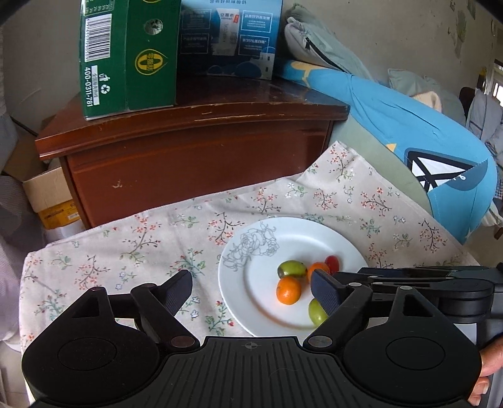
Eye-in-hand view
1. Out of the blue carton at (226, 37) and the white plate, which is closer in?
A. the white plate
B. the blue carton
A
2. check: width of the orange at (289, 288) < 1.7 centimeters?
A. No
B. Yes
A
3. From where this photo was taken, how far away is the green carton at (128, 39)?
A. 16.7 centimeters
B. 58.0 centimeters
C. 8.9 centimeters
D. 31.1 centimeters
A
